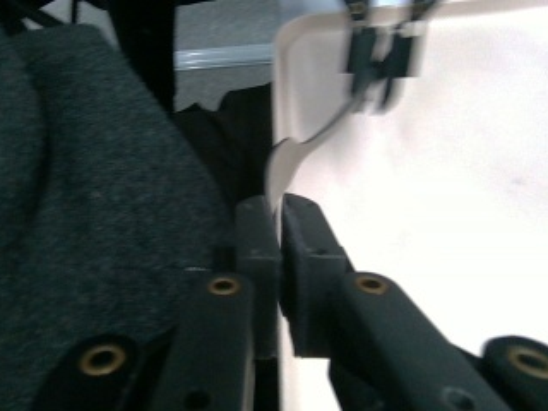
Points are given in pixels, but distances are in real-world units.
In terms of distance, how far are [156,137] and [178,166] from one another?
0.95 inches

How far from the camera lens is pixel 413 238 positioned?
20.5 centimetres

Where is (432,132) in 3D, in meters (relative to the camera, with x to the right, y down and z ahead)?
(0.098, -0.045, 0.240)

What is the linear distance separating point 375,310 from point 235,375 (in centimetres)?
2.8

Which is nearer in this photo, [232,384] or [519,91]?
[232,384]

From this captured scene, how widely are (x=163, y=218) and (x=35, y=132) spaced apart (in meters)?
0.10

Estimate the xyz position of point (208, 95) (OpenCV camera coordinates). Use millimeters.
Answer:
(-223, -372, 1238)

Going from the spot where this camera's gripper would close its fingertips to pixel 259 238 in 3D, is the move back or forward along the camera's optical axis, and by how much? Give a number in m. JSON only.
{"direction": "back", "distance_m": 0.024}

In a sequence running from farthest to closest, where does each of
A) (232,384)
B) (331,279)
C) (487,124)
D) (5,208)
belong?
(487,124) > (5,208) > (331,279) > (232,384)

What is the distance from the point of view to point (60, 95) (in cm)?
23.6

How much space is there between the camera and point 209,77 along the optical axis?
127.5 centimetres

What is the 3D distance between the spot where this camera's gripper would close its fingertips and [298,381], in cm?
9.5

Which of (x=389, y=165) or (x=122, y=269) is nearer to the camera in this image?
(x=122, y=269)

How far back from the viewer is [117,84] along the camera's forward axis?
0.24 meters

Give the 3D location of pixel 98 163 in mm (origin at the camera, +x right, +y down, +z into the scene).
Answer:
(-109, -26, 223)

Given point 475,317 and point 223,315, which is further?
point 475,317

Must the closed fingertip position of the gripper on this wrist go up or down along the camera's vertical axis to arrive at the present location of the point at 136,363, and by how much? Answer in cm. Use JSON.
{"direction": "down", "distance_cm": 1.8}

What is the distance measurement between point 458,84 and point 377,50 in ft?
0.37

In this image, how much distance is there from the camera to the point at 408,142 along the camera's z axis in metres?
0.24

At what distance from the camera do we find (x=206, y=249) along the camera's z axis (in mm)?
213

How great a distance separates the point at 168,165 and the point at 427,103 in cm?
17.3

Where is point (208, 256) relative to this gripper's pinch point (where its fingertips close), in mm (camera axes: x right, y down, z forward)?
(-36, 22, 97)

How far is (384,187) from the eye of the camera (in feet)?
0.73

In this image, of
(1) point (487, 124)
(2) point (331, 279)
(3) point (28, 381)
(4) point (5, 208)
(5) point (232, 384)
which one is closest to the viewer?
(5) point (232, 384)

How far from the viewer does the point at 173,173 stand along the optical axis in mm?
228

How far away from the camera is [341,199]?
0.22 m

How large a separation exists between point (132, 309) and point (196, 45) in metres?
1.34
